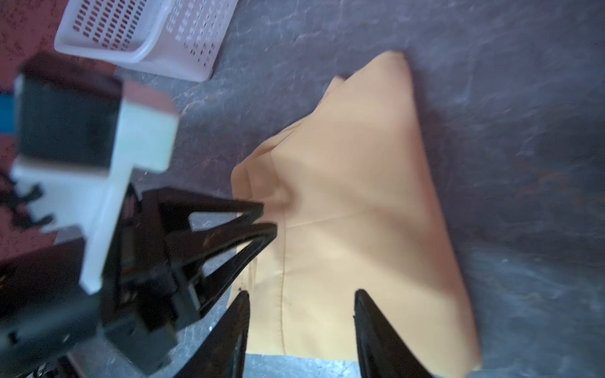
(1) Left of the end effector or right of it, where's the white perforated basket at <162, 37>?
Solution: Left.
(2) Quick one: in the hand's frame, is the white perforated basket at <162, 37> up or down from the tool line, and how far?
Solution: Up by 0.121 m.
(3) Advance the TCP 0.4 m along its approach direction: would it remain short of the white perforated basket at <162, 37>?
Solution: Nope.
